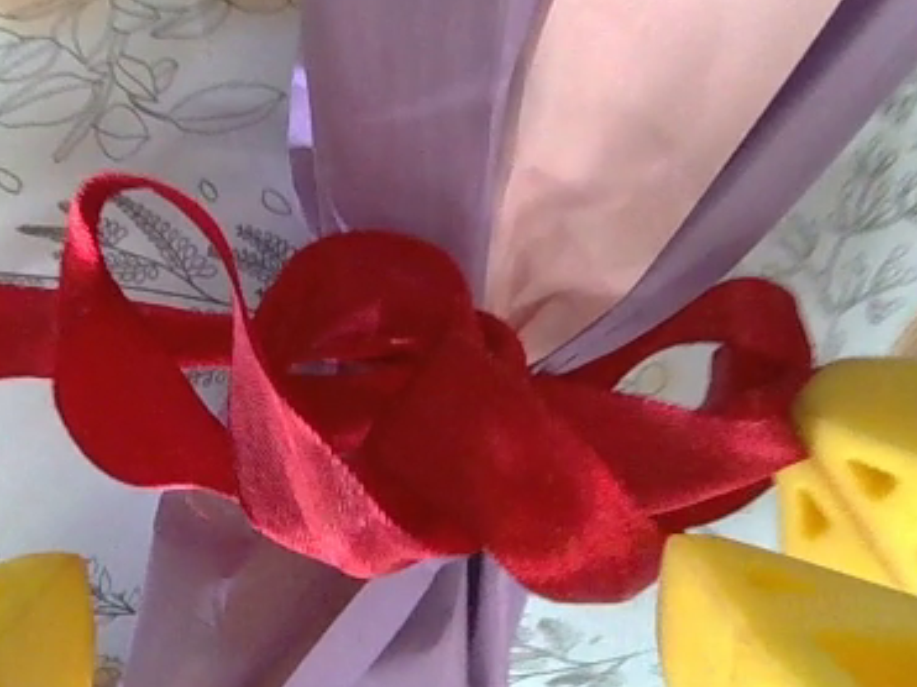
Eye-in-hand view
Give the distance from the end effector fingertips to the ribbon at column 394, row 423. ~3.0 cm.
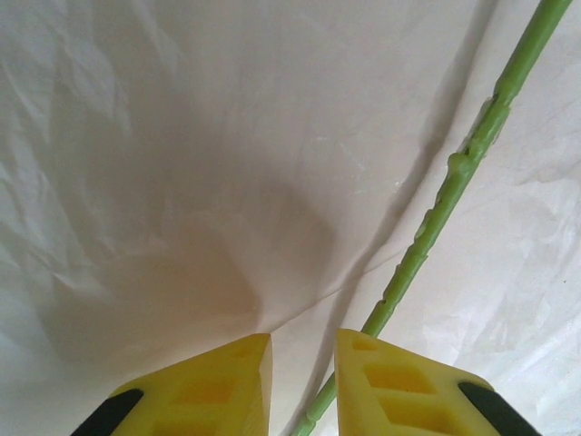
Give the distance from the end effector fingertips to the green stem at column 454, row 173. ~6.2 cm.
